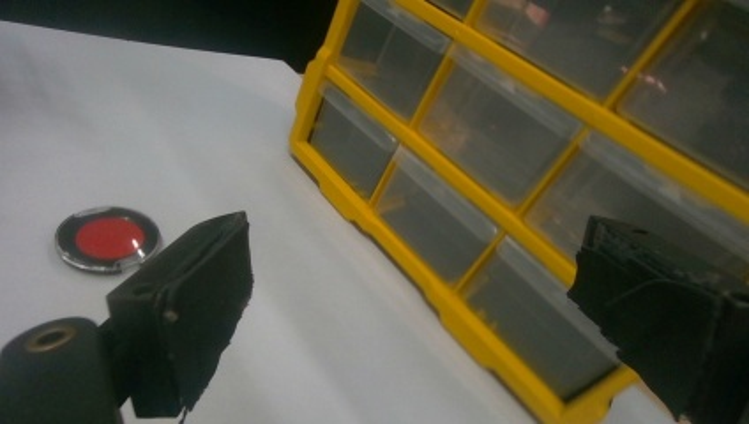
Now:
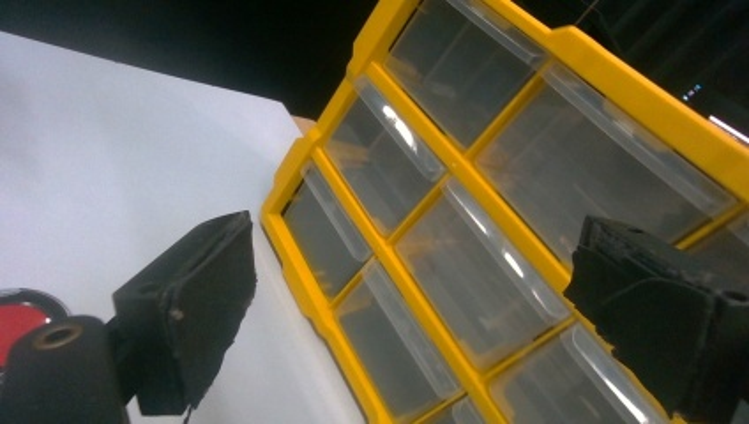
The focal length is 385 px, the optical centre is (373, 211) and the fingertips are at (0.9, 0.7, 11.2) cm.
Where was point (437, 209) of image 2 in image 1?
[451, 77]
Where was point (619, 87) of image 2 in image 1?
out of view
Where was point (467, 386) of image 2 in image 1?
[505, 224]
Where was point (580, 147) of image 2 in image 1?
out of view
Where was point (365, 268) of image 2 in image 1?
[396, 155]
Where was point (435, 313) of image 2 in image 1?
[466, 174]
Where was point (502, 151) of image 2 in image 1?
[498, 6]
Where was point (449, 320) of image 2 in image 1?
[479, 176]
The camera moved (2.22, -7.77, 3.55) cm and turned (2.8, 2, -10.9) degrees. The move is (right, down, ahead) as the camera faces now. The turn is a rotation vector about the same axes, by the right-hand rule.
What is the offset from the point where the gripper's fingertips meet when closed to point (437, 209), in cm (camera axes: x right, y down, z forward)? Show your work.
Match in image 1: (451, 77)
Lens distortion: small
Corrected for the turn = (451, 77) rotated by (-2.8, -2, 10.9) degrees = (458, 114)
Shift in y = 114 - 209 = -95 px
Pixels from centre = 114 - 211 = -97 px
Depth = (focal length * move down - pixels from centre * move ahead) / shift = (385 * (-7.77) - (-97) * 3.55) / (-95) = (-2991.45 - (-344.35)) / (-95) = -2647.1 / (-95) = 27.9 cm
Right of the camera = (x - centre x) * depth / focal length = (437 - 373) * 27.9 / 385 = 4.6 cm
Down from the camera = (y - centre y) * depth / focal length = (209 - 211) * 27.9 / 385 = -0.1 cm
From the fingertips = (right, down, depth) - fingertips = (4.6, -0.1, 27.9) - (0.9, 0.7, 11.2) = (3.7, -0.8, 16.7) cm
Is that point where the fingertips would close? no
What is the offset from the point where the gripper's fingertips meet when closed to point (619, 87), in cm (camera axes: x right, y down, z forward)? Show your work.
Match in image 1: out of view, so can't triangulate
Depth: about 20.0 cm
Right of the camera = (x - centre x) * depth / focal length = (619 - 373) * 20.0 / 385 = 12.8 cm
Down from the camera = (y - centre y) * depth / focal length = (87 - 211) * 20.0 / 385 = -6.4 cm
From the fingertips = (right, down, depth) - fingertips = (12.8, -6.4, 20.0) - (0.9, 0.7, 11.2) = (11.9, -7.1, 8.8) cm
Is that point where the fingertips would close? no
